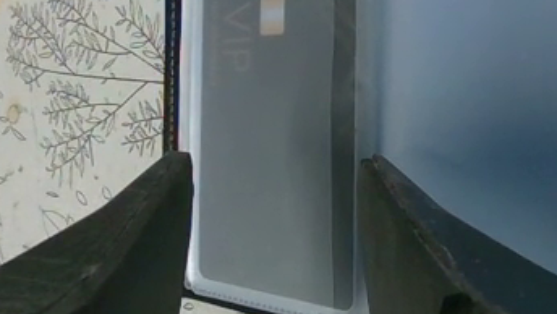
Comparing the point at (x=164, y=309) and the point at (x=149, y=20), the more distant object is the point at (x=149, y=20).
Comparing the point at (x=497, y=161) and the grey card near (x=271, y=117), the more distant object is the grey card near (x=271, y=117).
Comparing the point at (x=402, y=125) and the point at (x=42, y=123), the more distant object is the point at (x=42, y=123).
